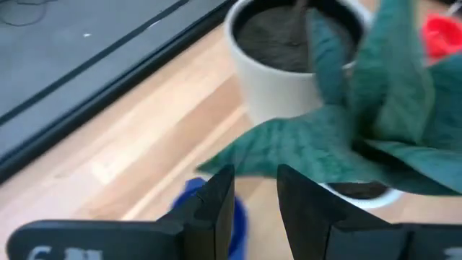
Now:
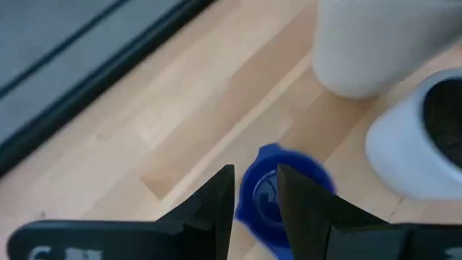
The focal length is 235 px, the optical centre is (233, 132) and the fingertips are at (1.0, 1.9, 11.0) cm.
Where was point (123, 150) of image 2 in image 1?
[78, 187]
